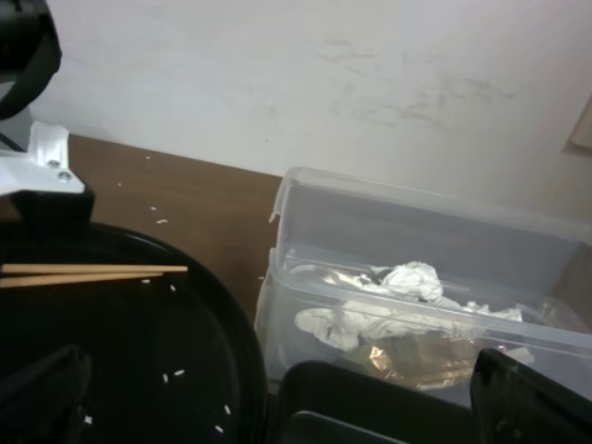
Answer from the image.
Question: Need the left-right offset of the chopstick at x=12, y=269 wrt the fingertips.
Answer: My estimate is 23 centimetres left.

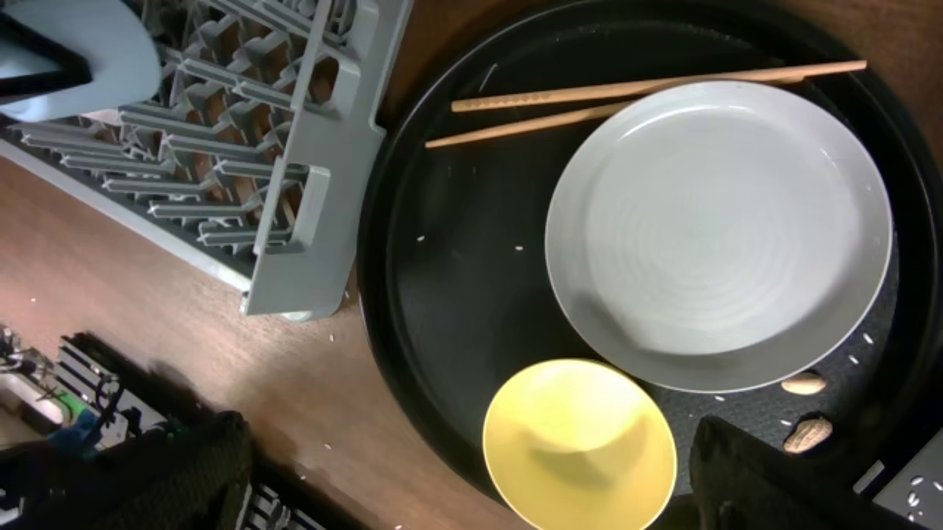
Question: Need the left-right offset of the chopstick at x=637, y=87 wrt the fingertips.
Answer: My estimate is 10 centimetres right.

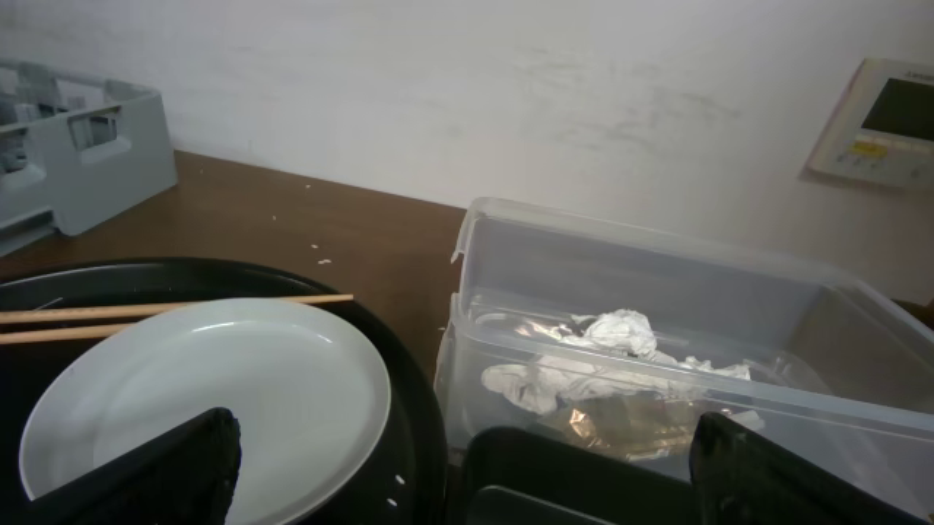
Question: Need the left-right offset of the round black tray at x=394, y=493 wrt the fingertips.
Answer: My estimate is 4 centimetres left.

